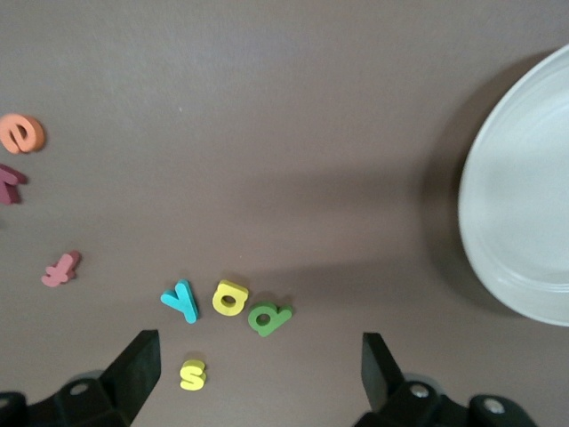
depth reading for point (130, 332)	283 millimeters.
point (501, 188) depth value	240 millimeters.
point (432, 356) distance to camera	284 millimeters.
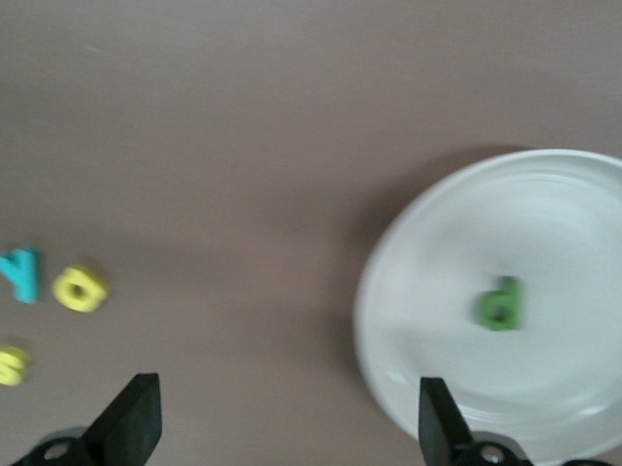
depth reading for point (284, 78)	257 millimeters.
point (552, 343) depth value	289 millimeters.
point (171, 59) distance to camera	257 millimeters.
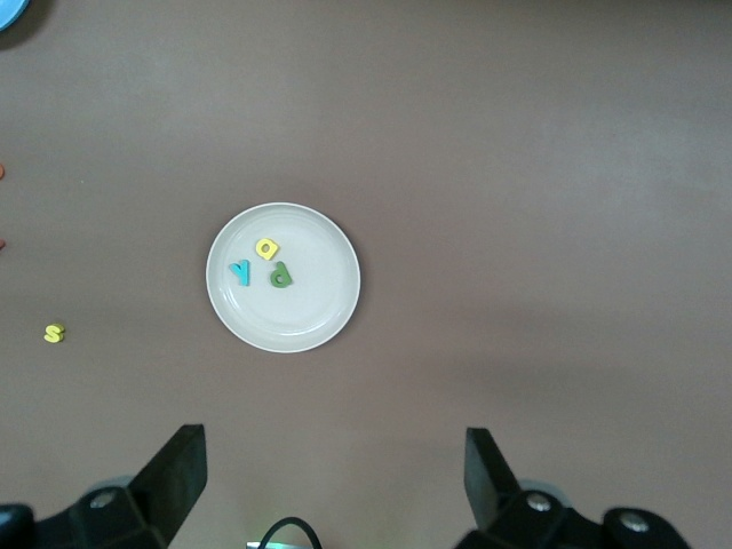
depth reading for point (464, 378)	626 millimeters.
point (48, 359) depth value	617 millimeters.
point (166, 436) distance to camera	643 millimeters.
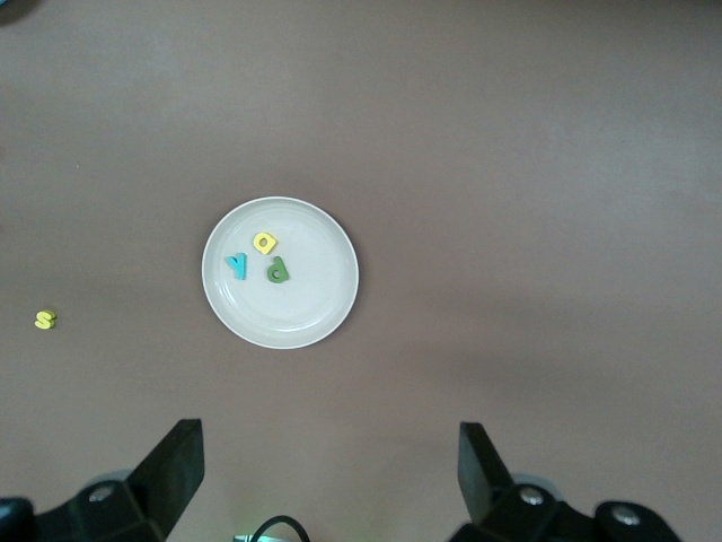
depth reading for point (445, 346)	601 millimeters.
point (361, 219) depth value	563 millimeters.
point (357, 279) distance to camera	556 millimeters.
